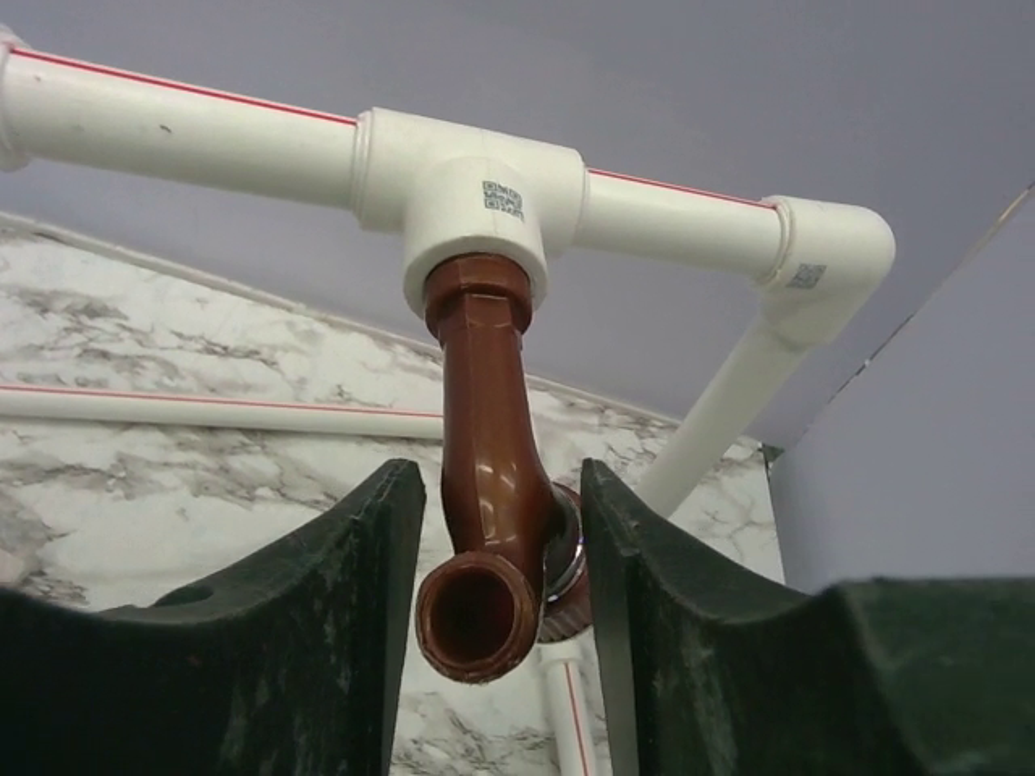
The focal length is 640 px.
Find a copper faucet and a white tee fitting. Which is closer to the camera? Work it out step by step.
Copper faucet: pixel (511, 590), depth ≈ 10.0 cm
White tee fitting: pixel (464, 189), depth ≈ 15.8 cm
Compare the depths: 10.0 < 15.8
Answer: copper faucet
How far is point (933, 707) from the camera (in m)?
0.030
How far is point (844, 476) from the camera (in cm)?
61.9
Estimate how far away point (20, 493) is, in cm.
45.7
